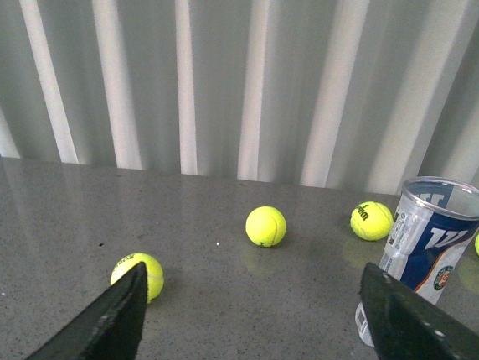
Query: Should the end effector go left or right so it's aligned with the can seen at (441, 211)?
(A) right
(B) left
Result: A
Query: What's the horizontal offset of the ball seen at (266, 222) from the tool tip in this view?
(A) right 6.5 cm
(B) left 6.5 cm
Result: A
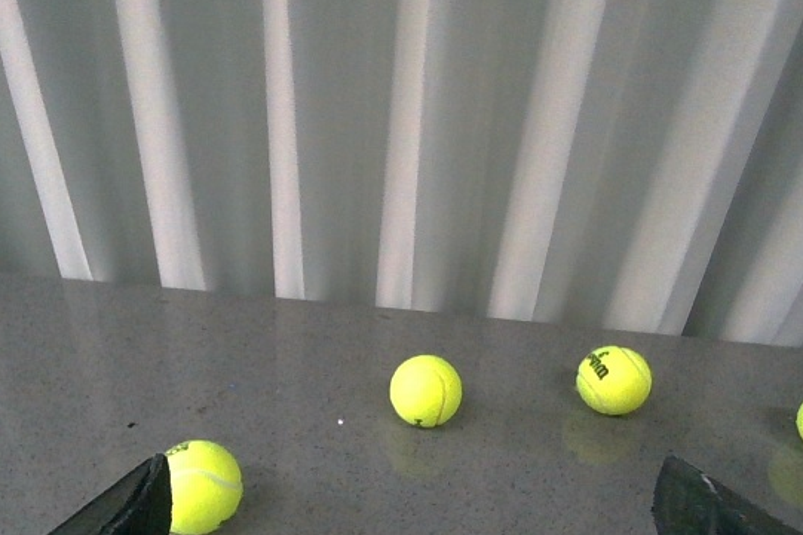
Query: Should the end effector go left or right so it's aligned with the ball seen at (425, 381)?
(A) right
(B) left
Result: A
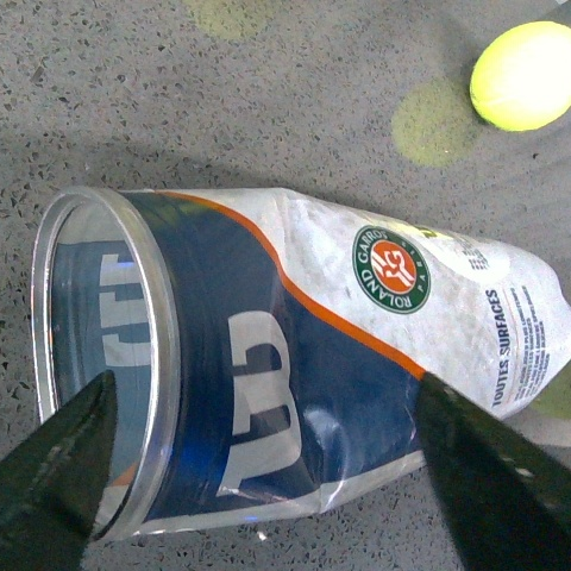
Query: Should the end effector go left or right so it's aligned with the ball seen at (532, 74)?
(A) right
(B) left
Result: A
